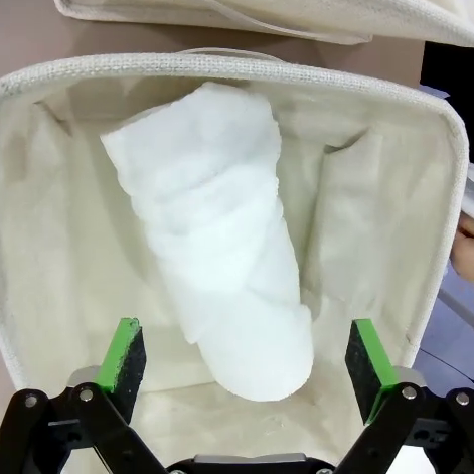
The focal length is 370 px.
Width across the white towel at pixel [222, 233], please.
Looks like 7.2 centimetres.

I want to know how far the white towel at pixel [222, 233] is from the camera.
About 16.9 centimetres from the camera.

